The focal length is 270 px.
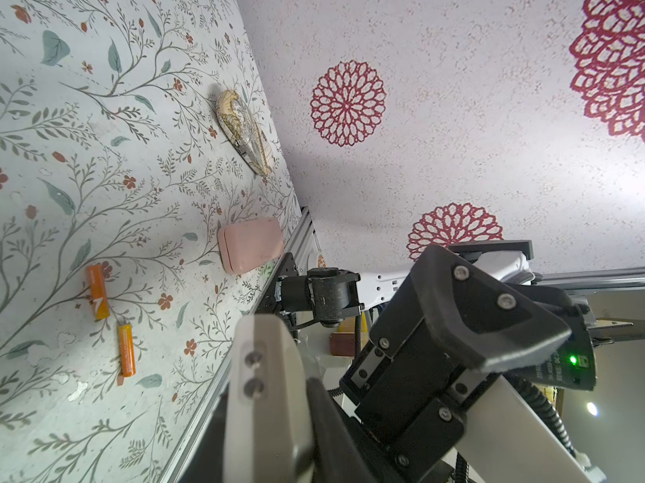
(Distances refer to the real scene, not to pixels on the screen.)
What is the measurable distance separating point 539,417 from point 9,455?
1.064 feet

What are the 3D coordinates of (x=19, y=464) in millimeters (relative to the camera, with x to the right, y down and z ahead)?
(-196, 137, 144)

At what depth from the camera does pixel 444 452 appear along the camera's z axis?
17.2 centimetres

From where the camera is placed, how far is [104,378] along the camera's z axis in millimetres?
201

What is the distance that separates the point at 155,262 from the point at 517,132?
0.713 meters

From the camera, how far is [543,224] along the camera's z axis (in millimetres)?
712

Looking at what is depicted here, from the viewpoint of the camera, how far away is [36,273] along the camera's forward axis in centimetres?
16.4

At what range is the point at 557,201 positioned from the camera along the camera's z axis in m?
0.683

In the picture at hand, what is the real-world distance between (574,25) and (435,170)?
29.1 cm

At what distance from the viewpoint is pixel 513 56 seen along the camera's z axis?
0.572m

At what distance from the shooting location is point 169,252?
0.284 m

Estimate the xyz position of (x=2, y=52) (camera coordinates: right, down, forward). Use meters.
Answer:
(-0.234, -0.131, 0.159)

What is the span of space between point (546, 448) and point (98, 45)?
1.451 feet

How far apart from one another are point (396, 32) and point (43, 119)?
61.6 centimetres

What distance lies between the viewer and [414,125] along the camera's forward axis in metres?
0.650

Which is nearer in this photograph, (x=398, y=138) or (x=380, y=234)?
(x=398, y=138)

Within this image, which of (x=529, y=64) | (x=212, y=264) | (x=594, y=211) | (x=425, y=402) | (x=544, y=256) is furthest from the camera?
(x=544, y=256)

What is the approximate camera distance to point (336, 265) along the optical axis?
0.867 metres

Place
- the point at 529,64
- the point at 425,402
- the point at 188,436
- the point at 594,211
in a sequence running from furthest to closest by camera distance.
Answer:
the point at 594,211 → the point at 529,64 → the point at 188,436 → the point at 425,402

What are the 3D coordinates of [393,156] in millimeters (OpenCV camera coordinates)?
(161, -192, 689)

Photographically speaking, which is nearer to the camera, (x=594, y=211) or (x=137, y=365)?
(x=137, y=365)

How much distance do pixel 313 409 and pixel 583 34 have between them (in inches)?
29.35
